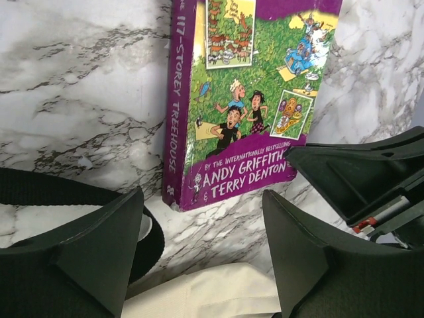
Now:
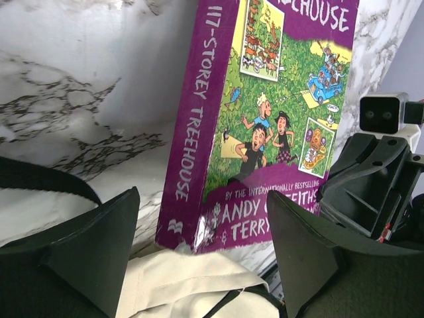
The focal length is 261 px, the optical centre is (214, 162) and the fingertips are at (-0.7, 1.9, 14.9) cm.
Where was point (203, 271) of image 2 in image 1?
[247, 292]
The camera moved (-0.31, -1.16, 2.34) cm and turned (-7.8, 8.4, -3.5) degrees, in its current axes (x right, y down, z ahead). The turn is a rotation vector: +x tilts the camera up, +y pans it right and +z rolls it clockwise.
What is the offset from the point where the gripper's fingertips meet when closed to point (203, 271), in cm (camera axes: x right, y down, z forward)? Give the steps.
Same point in image 1: (247, 292)
Lens distortion: small
With the camera's turn undone = (247, 292) rotated by (7.8, -8.4, 3.5) degrees = (201, 250)
Parallax in y = 250 - 271 = -21 px
Pixels from centre = 250 - 162 = 88 px
Depth = (focal length * move down - pixels from centre * move ahead) / parallax = (261 * (-1.16) - 88 * 2.34) / (-21) = (-302.76 - 205.92) / (-21) = -508.68 / (-21) = 24.2 cm
Right of the camera ≈ -1.0 cm
Down from the camera ≈ 10.3 cm
Offset = (right, down, depth) - fingertips = (-1.0, 10.3, 24.2) - (-0.7, 1.9, 14.9) = (-0.3, 8.4, 9.3) cm
Between the fingers? no
